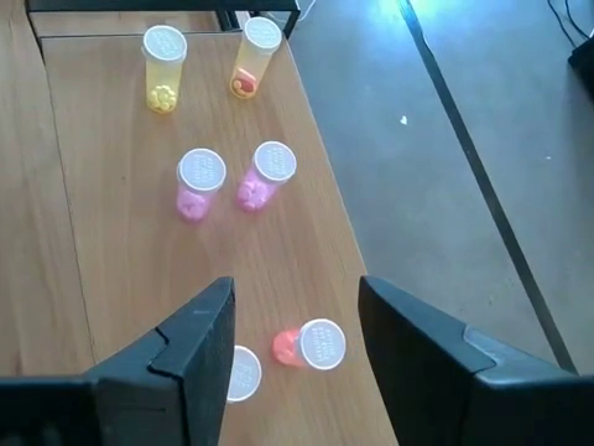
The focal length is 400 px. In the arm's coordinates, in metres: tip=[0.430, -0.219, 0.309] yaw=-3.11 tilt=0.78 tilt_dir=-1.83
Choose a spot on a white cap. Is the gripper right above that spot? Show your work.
White cap: at (248, 371)
Going straight down, the gripper lands at: (212, 343)
Error right in the picture ≈ 0.009 m
Error up in the picture ≈ -0.018 m
Picture right, in the arm's axes = (cos(yaw), sin(yaw)) = (cos(-3.11), sin(-3.11)) = (-1.000, -0.032)
Picture up, in the arm's axes = (-sin(yaw), cos(yaw)) = (0.032, -1.000)
Move = error right · picture right + error up · picture up = 0.009 · (-1.000, -0.032) + (-0.018) · (0.032, -1.000) = (-0.010, 0.018) m
New position = tip + move = (0.430, -0.219) + (-0.010, 0.018) = (0.420, -0.201) m
Distance to move = √((-0.010)² + 0.018²) = 0.021 m
Lined up (within 0.02 m)? 0.021 ≥ 0.02, so no
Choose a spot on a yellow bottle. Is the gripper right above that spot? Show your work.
Yellow bottle: at (165, 45)
Going straight down, the gripper lands at: (212, 343)
Error right in the picture ≈ -0.049 m
Error up in the picture ≈ 0.168 m
Picture right, in the arm's axes = (cos(yaw), sin(yaw)) = (cos(-3.11), sin(-3.11)) = (-1.000, -0.032)
Picture up, in the arm's axes = (-sin(yaw), cos(yaw)) = (0.032, -1.000)
Move = error right · picture right + error up · picture up = -0.049 · (-1.000, -0.032) + 0.168 · (0.032, -1.000) = (0.054, -0.166) m
New position = tip + move = (0.430, -0.219) + (0.054, -0.166) = (0.484, -0.385) m
Distance to move = √(0.054² + (-0.166)²) = 0.175 m
Lined up (within 0.02 m)? 0.175 ≥ 0.02, so no
